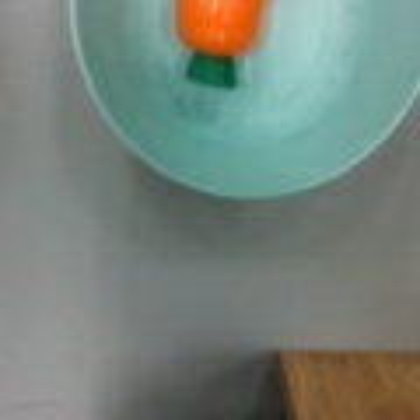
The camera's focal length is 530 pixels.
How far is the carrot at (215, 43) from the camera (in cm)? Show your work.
True span ≈ 2.7 cm
Edge pixels: (183, 43), (253, 43)
Apparent span = 253 − 183 = 70 px
Depth = focal length × true span / apparent span = 530 × 2.7 / 70 = 20.4 cm
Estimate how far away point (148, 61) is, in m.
0.23
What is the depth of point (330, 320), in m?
0.28
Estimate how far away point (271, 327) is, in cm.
27.6
